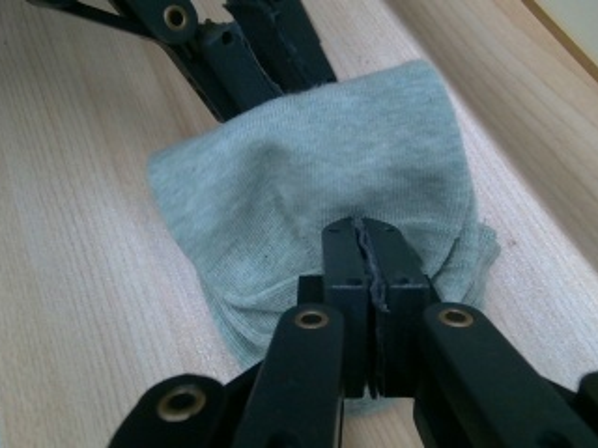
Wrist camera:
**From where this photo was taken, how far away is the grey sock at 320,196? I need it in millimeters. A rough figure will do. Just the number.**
88

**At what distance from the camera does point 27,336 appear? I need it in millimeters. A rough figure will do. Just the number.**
128

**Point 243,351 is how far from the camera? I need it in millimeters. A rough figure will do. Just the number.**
108

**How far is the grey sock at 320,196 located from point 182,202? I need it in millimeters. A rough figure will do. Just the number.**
31

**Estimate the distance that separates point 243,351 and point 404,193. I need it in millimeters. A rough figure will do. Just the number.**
59

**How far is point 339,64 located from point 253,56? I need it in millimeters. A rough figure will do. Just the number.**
54

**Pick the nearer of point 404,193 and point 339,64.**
point 404,193

